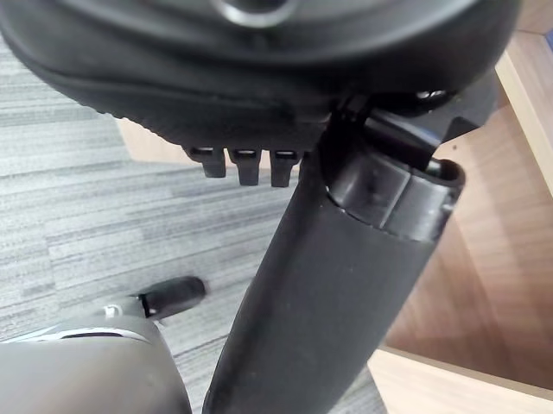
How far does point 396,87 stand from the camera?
4.7 cm

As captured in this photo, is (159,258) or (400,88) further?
(159,258)

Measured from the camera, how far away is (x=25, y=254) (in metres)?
0.48

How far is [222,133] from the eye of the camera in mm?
71

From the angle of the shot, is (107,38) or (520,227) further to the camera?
(520,227)

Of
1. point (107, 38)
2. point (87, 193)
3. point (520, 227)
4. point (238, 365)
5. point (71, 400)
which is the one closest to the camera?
point (107, 38)

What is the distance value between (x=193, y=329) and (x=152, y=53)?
0.59 metres

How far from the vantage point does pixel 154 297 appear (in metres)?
0.49

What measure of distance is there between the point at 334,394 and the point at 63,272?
2.028 ft

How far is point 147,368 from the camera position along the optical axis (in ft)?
0.48

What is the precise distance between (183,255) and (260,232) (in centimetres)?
18.1

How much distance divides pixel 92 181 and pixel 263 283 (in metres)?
0.64

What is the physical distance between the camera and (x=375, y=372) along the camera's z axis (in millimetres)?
643

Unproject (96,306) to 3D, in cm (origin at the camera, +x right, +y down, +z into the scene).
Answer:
(-36.5, 16.5, 49.8)

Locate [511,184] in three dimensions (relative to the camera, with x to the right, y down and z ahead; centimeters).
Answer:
(53.5, -8.6, 61.6)

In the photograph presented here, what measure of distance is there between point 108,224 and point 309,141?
23.41 inches

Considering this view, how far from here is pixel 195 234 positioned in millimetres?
585

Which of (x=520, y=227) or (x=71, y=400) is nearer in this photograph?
(x=71, y=400)

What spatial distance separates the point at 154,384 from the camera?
13.7 cm

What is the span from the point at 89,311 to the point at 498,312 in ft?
3.22

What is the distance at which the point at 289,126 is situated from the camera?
0.208 ft

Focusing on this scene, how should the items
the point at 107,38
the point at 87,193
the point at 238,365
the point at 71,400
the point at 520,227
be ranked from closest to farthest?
the point at 107,38, the point at 238,365, the point at 71,400, the point at 87,193, the point at 520,227

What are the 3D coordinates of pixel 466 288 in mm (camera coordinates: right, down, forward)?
(500, 191, 726)
